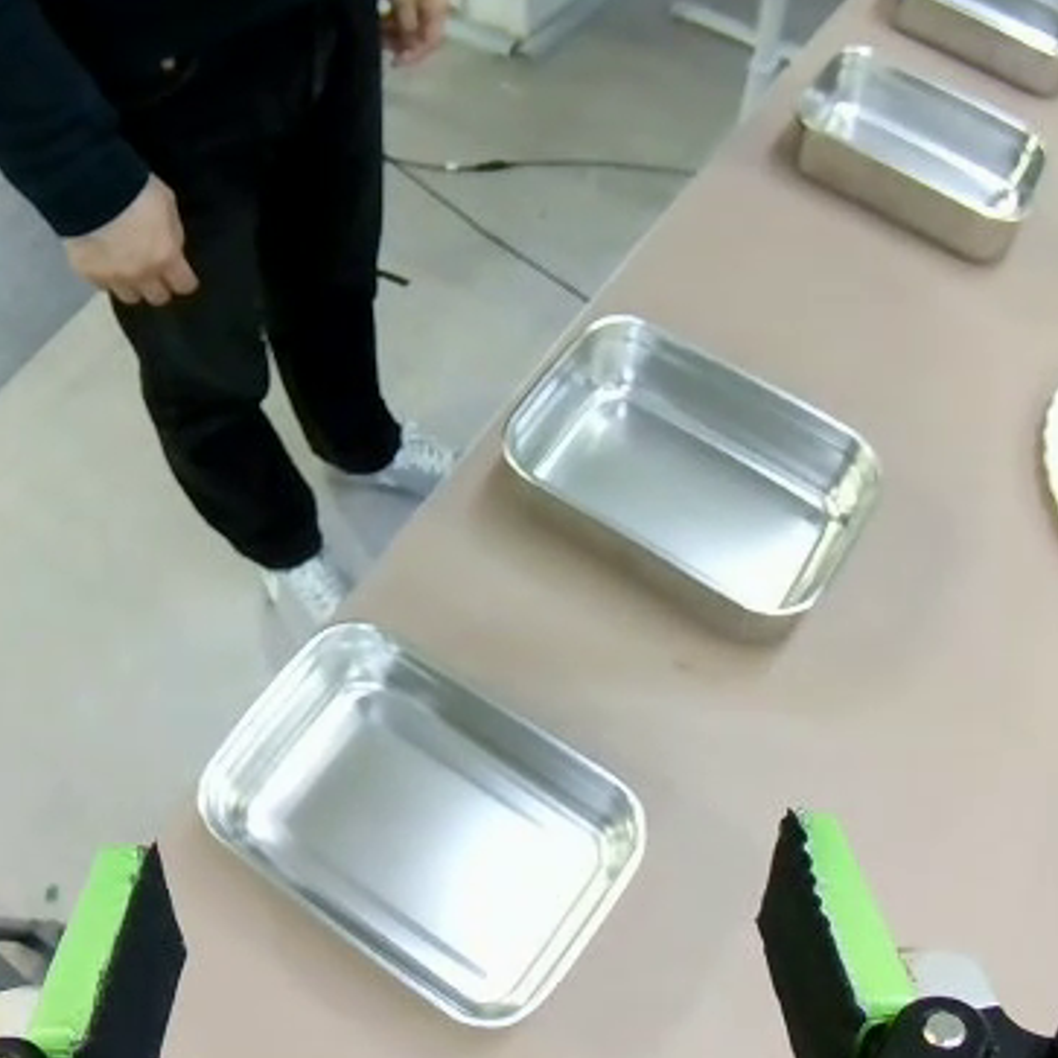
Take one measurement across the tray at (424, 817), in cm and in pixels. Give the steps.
True size: about 12.9 cm
Edges: (342, 933), (499, 708)
Size in pixels = sqrt((499 - 342)^2 + (933 - 708)^2) = 274 px
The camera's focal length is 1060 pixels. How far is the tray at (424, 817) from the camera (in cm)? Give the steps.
Depth = focal length * true size / size in pixels = 1060 * 12.9 / 274 = 49.9 cm
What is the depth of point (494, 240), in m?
1.87
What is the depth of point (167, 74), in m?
0.73
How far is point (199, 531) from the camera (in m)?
1.66
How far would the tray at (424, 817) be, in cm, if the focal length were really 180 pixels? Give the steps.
Depth = focal length * true size / size in pixels = 180 * 12.9 / 274 = 8.5 cm
